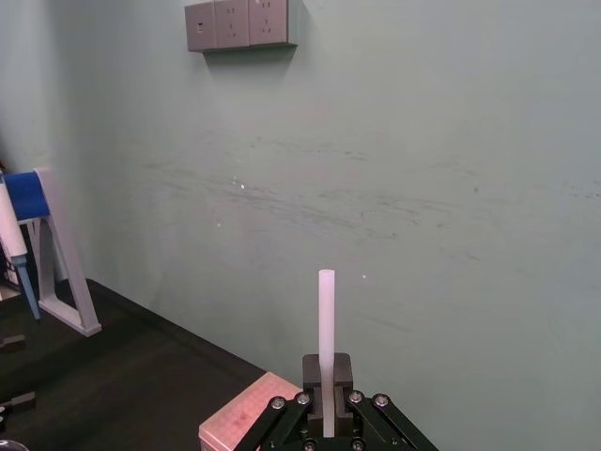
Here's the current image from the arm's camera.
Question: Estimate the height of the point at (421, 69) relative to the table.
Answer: It's 17.5 inches up.

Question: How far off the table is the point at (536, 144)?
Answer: Its height is 13.6 inches.

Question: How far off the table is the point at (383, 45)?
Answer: It's 19.0 inches up.

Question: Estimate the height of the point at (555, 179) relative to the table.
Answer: It's 11.7 inches up.

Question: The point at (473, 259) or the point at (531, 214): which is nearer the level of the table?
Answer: The point at (473, 259) is lower.

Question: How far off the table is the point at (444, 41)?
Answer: It's 19.1 inches up.

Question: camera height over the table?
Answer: The camera is at 15.1 inches.

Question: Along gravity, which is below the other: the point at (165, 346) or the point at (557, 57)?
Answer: It's the point at (165, 346).

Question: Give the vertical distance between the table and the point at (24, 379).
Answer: It's 0.0 inches up.

